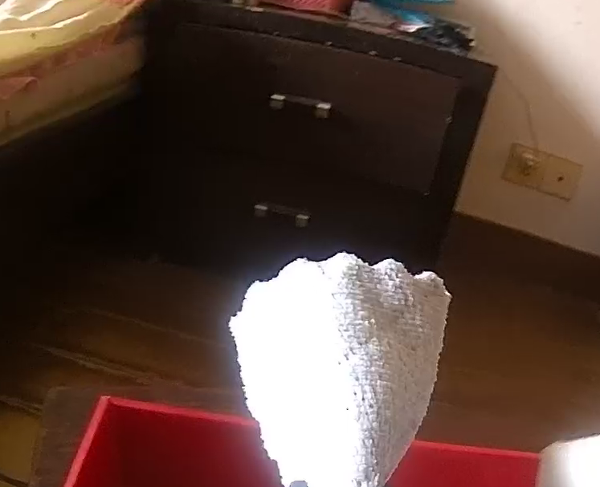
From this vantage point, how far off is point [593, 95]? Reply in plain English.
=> From the viewpoint of this photo, point [593, 95] is 112.4 centimetres away.
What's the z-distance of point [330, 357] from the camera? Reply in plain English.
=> The distance between the lens and point [330, 357] is 14.0 centimetres.
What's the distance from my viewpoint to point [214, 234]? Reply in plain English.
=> In this image, the depth of point [214, 234] is roughly 99.8 centimetres.
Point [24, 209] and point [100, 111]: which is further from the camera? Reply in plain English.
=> Given point [24, 209] and point [100, 111], the farther one from the lens is point [100, 111].
